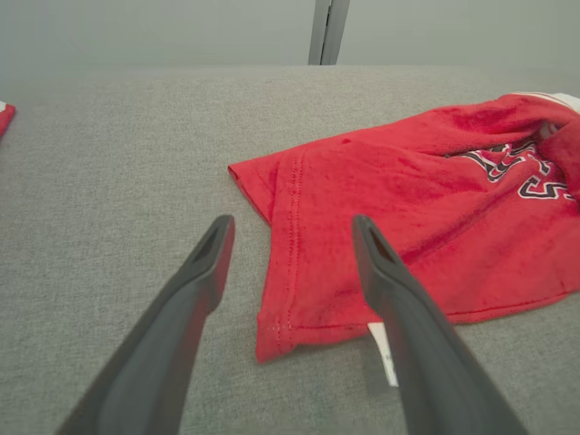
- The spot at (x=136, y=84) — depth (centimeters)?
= 31.8
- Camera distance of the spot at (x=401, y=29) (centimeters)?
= 66.4
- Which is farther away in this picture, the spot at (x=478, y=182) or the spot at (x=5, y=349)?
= spot at (x=478, y=182)
